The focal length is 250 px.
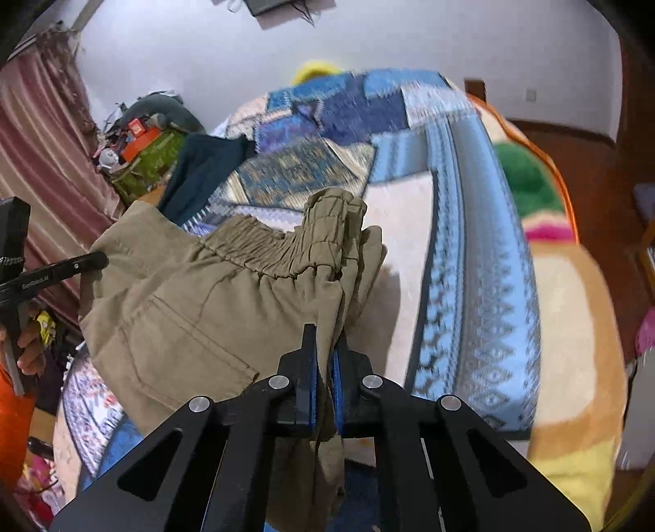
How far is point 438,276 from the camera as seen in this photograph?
0.597ft

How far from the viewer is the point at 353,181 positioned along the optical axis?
33.5 centimetres

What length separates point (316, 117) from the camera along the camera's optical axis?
488 millimetres

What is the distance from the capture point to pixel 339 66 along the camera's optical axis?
1.023 meters

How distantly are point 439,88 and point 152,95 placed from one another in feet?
5.529

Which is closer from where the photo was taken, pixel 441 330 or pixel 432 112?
pixel 441 330

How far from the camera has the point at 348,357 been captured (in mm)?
94

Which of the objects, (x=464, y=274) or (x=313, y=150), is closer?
(x=464, y=274)

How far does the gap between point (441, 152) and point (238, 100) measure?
1.492 meters

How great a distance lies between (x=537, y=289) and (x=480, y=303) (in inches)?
1.73

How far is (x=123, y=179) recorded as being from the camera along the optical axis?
127.9 cm

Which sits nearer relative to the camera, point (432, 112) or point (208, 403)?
point (208, 403)

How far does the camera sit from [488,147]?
234 millimetres

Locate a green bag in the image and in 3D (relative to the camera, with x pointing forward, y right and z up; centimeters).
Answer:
[147, 164], at (119.1, -106.6, 66.1)

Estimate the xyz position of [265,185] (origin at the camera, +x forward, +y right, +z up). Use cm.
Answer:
(32.9, -7.5, 11.8)

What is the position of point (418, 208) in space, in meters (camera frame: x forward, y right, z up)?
(0.247, 0.103, 0.066)

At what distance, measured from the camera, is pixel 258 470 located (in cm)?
4.3

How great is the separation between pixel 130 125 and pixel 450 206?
178.4 centimetres
